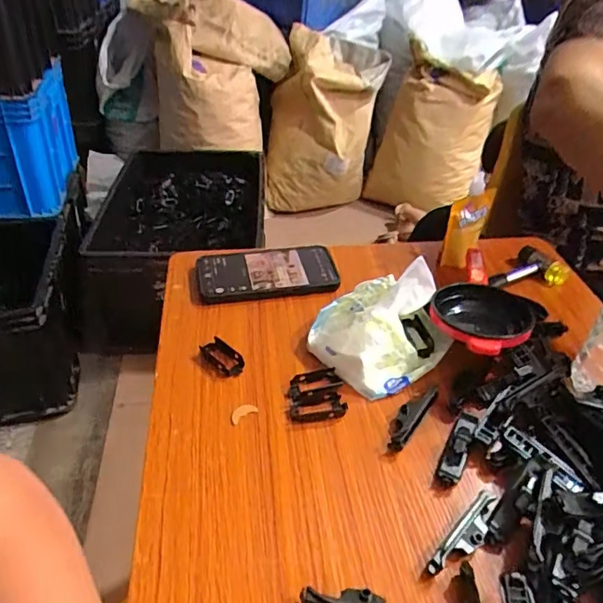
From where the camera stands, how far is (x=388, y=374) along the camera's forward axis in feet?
1.609

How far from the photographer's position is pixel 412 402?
470mm

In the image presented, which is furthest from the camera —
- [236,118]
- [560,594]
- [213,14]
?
[236,118]

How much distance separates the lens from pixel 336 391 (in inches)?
18.66

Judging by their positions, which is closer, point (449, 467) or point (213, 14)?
point (449, 467)

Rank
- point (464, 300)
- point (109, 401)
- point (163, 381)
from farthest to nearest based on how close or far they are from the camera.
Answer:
point (109, 401), point (464, 300), point (163, 381)

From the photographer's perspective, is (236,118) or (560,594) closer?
(560,594)

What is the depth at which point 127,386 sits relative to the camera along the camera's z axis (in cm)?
128.1

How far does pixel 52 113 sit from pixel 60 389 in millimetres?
836

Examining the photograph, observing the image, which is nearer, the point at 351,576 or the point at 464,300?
the point at 351,576

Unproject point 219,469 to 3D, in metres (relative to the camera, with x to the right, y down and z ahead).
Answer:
(-0.065, 0.134, 0.415)

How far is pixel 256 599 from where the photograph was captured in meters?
0.343

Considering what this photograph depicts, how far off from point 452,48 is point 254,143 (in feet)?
2.385

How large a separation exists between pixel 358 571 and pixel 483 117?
1.687 m

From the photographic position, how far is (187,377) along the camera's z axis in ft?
1.608

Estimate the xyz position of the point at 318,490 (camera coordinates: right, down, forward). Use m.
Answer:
(0.013, 0.148, 0.408)

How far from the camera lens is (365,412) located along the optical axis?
1.525 ft

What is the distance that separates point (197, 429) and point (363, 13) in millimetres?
1743

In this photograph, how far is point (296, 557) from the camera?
36.6 cm

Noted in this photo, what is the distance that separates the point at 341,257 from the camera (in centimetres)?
67.4

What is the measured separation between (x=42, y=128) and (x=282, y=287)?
1114 millimetres

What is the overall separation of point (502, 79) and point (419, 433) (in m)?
1.648

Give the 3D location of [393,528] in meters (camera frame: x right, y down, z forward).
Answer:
(0.068, 0.168, 0.384)
